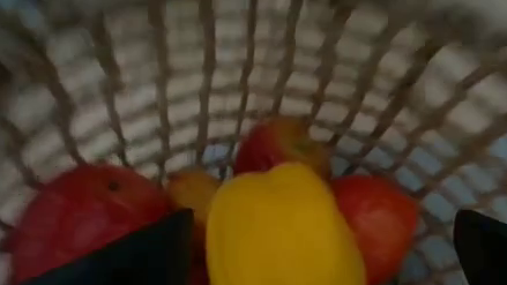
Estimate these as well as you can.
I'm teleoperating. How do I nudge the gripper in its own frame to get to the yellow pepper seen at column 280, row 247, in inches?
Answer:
I'd say 0.7 in to the left, 1.0 in down and 1.3 in forward.
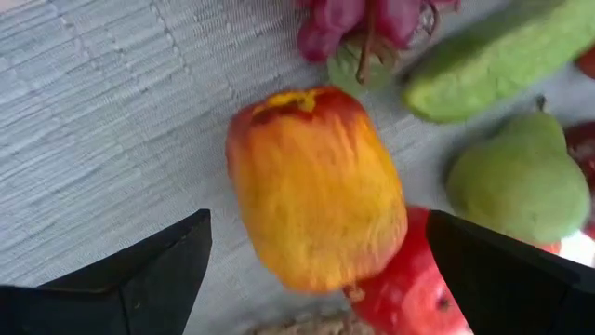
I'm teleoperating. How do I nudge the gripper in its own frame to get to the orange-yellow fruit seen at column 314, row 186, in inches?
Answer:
I'd say 0.2 in to the left, 0.5 in up and 0.0 in forward.
